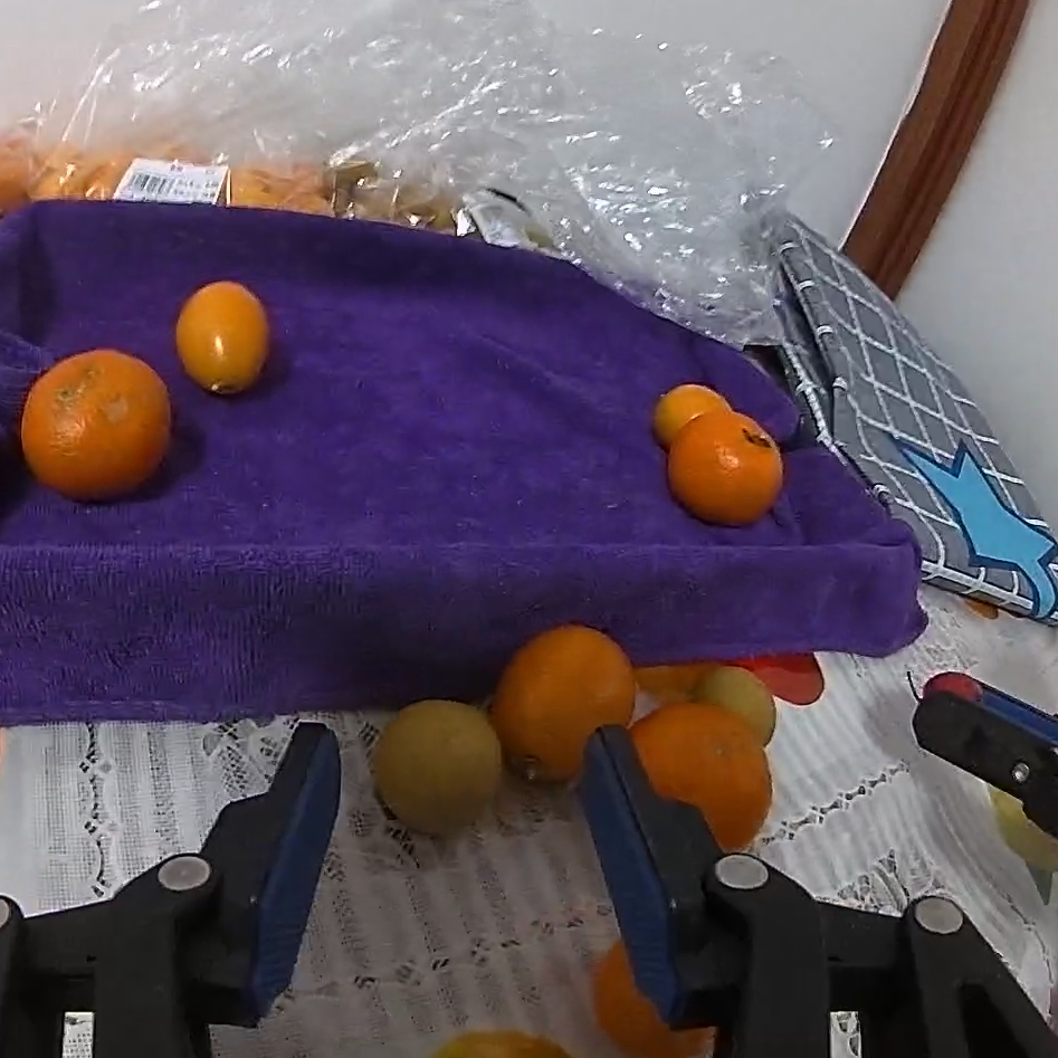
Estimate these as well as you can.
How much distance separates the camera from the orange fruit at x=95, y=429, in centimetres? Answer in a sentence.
The z-distance from the camera to the orange fruit at x=95, y=429 is 14.8 centimetres.
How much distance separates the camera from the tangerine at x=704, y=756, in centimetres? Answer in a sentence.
The z-distance from the camera to the tangerine at x=704, y=756 is 13.7 centimetres.
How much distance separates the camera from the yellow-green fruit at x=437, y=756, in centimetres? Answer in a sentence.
The z-distance from the camera to the yellow-green fruit at x=437, y=756 is 12.8 centimetres.
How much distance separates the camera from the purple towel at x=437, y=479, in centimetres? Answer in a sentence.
The z-distance from the camera to the purple towel at x=437, y=479 is 21.4 centimetres.
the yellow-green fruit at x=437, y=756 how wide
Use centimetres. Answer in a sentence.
A gripper closing on the yellow-green fruit at x=437, y=756 needs an opening of about 2.6 centimetres.
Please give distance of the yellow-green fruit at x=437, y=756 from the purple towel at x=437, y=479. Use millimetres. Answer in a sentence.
The yellow-green fruit at x=437, y=756 and the purple towel at x=437, y=479 are 107 millimetres apart.
